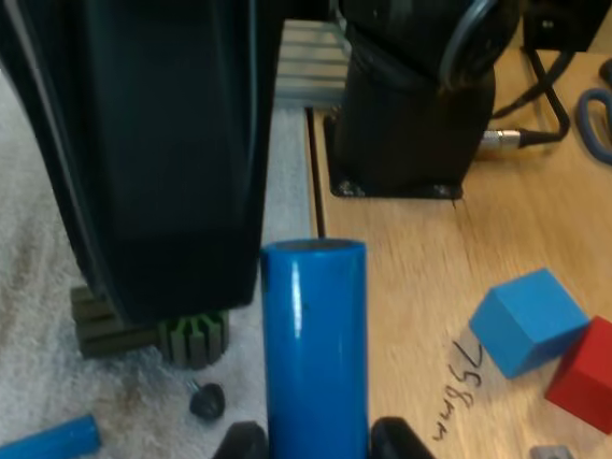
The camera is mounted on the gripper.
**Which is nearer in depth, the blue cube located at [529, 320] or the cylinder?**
cylinder

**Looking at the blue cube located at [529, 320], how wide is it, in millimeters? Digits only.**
56

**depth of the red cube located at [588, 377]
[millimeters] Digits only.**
353

